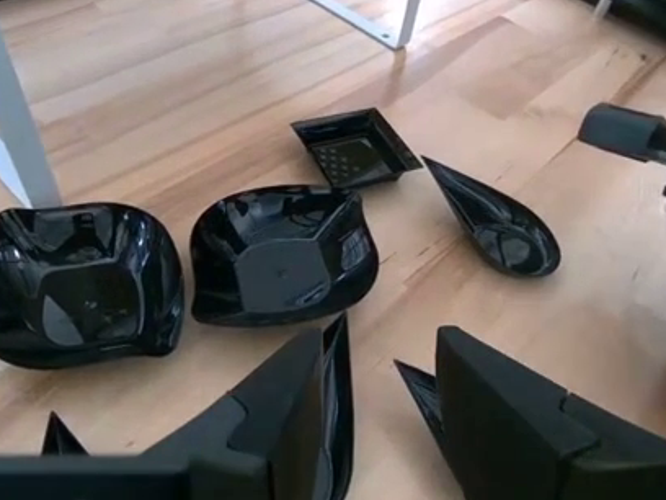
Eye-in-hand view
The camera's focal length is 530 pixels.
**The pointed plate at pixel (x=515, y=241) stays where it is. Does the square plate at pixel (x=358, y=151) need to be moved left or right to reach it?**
right

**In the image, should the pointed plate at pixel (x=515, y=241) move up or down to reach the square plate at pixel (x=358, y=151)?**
up

